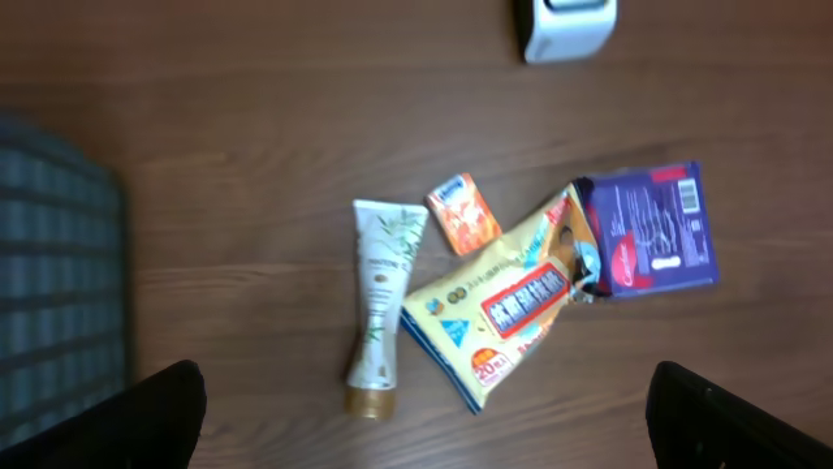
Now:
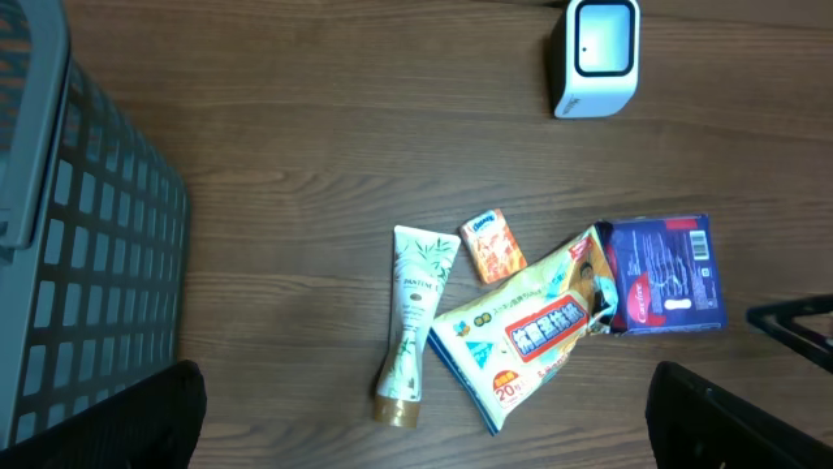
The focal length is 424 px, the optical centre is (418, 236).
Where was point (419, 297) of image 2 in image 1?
[385, 278]
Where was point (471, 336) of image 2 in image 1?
[446, 314]
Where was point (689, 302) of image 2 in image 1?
[678, 260]
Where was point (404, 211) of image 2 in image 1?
[364, 184]
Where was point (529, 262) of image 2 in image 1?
[503, 229]
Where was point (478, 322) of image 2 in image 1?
[452, 299]
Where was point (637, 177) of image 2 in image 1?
[620, 124]
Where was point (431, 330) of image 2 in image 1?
[403, 310]
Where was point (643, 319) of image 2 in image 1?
[629, 282]
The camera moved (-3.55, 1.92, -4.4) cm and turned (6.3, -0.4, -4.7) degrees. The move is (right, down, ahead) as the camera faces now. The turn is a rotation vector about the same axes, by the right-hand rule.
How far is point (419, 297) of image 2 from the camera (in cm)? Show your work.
Same point in image 1: (385, 278)
Lens distortion: small
With the camera's turn undone = (385, 278) rotated by (-6.3, 0.4, 4.7) degrees = (382, 323)
Parallax in x = 382 - 419 = -37 px
Pixels from centre = 382 - 418 = -36 px
Depth = (focal length * move right - pixels from centre * move ahead) / parallax = (424 * (-3.55) - (-36) * (-4.4)) / (-37) = (-1505.2 - 158.4) / (-37) = -1663.6 / (-37) = 45.0 cm
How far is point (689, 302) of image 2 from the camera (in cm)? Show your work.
Same point in image 1: (678, 260)
Lens distortion: small
With the camera's turn undone = (678, 260) rotated by (-6.3, 0.4, 4.7) degrees = (681, 329)
Parallax in y = 329 - 302 = 27 px
Pixels from centre = 329 - 236 = 93 px
Depth = (focal length * move down - pixels from centre * move ahead) / parallax = (424 * 1.92 - 93 * (-4.4)) / 27 = (814.08 - (-409.2)) / 27 = 1223.28 / 27 = 45.3 cm
